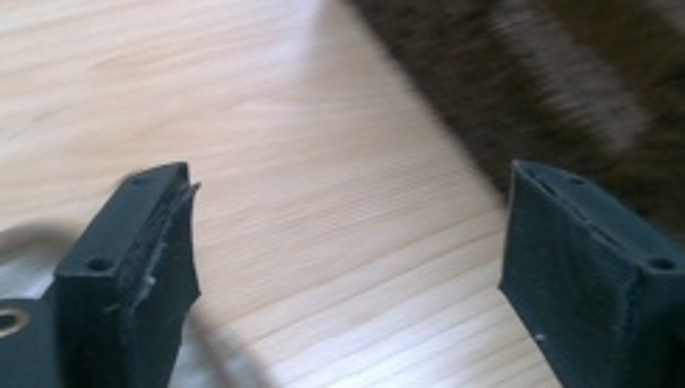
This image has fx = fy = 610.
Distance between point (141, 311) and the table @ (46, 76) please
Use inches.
10 inches.
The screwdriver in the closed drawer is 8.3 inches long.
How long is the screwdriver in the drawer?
The screwdriver in the drawer is 8.3 inches long.
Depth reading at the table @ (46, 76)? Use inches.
12 inches.
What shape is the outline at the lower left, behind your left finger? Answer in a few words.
Curved, with a rounded edge
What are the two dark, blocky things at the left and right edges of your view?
They are the fingers of my gripper.
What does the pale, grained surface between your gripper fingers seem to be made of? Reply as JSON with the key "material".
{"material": "wood"}
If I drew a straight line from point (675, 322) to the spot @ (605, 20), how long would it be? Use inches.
6 inches.
